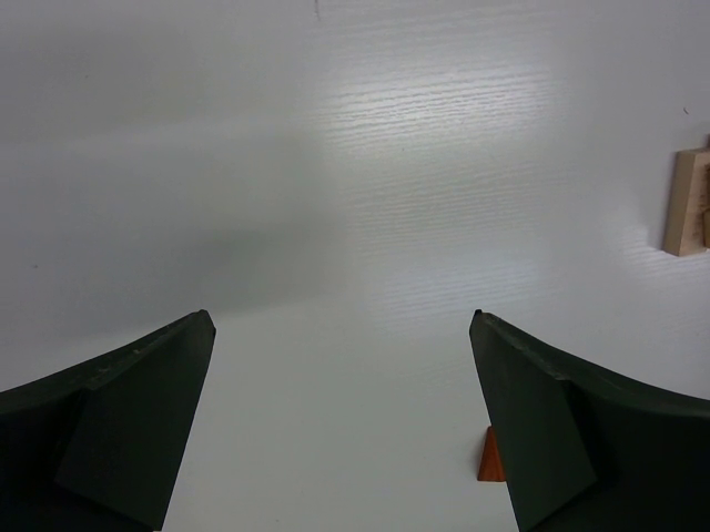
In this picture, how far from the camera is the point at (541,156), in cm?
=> 28.2 cm.
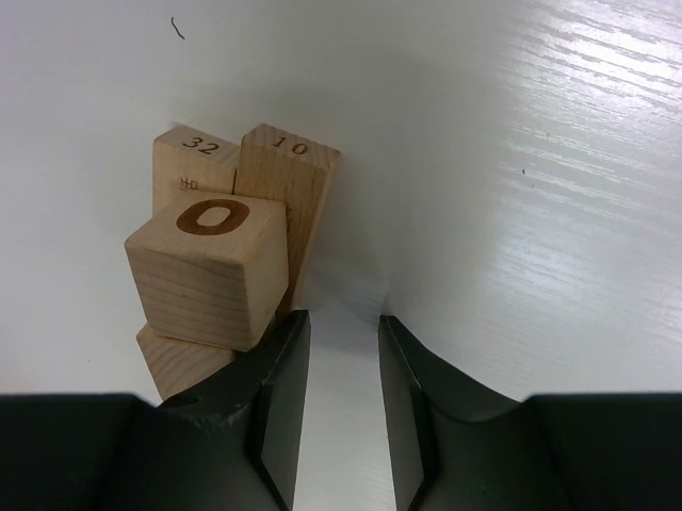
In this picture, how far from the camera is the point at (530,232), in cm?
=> 11.9 cm.
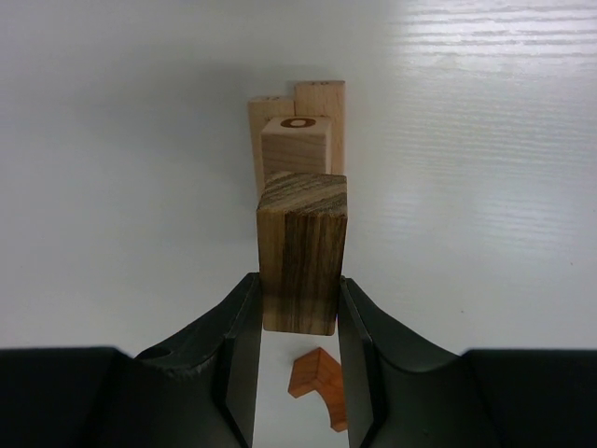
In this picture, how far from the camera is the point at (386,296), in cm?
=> 25.0 cm.
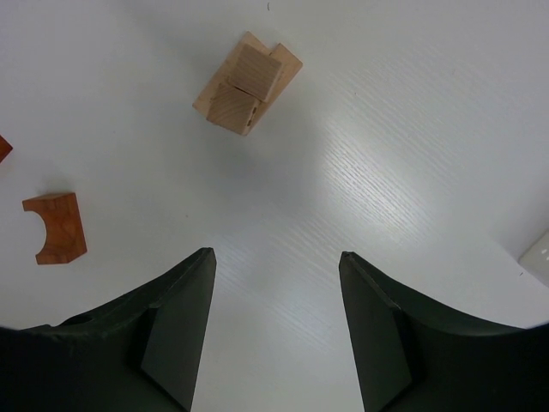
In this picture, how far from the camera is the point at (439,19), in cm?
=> 26.6 cm.
